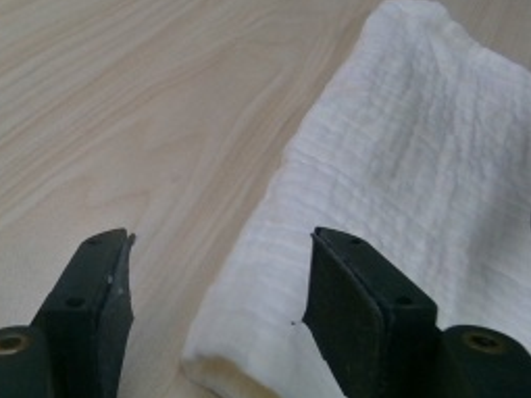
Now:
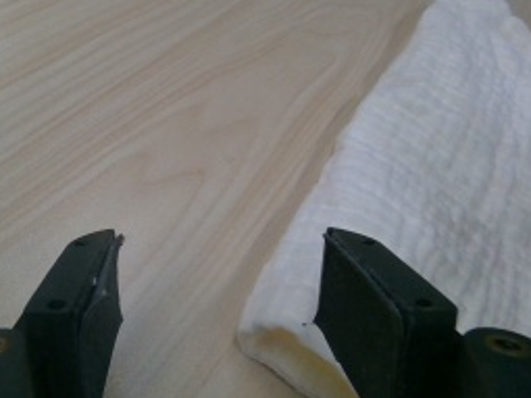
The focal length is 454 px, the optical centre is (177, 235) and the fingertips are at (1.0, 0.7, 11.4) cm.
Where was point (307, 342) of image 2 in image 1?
[251, 368]
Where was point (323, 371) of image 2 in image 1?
[269, 396]
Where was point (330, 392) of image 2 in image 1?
out of view
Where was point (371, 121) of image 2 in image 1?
[316, 133]
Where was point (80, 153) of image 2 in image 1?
[20, 178]
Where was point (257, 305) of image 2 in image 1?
[199, 331]
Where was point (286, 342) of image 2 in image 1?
[229, 368]
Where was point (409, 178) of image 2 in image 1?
[353, 189]
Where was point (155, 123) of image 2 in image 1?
[98, 144]
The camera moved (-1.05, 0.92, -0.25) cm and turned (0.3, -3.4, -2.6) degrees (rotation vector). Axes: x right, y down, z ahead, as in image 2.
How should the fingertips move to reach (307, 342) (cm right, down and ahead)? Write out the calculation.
Match in image 1: (251, 368)
Lens distortion: small
Without the rotation = (251, 368) rotated by (-0.3, 3.4, 2.6) degrees = (273, 376)
Disparity in x = 273 − 307 = -34 px
Pixels from centre = 273 − 177 = 96 px
Depth = (focal length × move right − pixels from centre × move ahead) / disparity = (454 × (-1.05) − 96 × (-0.25)) / (-34) = (-476.7 − (-24)) / (-34) = -452.7 / (-34) = 13.3 cm
Right of the camera = (x − centre x) × depth / focal length = (307 − 177) × 13.3 / 454 = 3.8 cm
Down from the camera = (y − centre y) × depth / focal length = (342 − 235) × 13.3 / 454 = 3.1 cm
Offset = (right, down, depth) − fingertips = (3.8, 3.1, 13.3) − (1.0, 0.7, 11.4) = (2.8, 2.4, 1.9) cm
Between the fingers? no
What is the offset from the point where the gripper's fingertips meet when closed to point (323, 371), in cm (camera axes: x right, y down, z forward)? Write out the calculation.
Match in image 1: (269, 396)
Lens distortion: small
Without the rotation = (269, 396) rotated by (-0.3, 3.4, 2.6) degrees = (290, 406)
Disparity in y = 406 − 371 = 35 px
Pixels from centre = 406 − 235 = 171 px
Depth = (focal length × move down − pixels from centre × move ahead) / disparity = (454 × 0.92 − 171 × (-0.25)) / 35 = (417.68 − (-42.75)) / 35 = 460.43 / 35 = 13.2 cm
Right of the camera = (x − centre x) × depth / focal length = (323 − 177) × 13.2 / 454 = 4.2 cm
Down from the camera = (y − centre y) × depth / focal length = (371 − 235) × 13.2 / 454 = 4.0 cm
Offset = (right, down, depth) − fingertips = (4.2, 4.0, 13.2) − (1.0, 0.7, 11.4) = (3.2, 3.3, 1.8) cm
Between the fingers? no
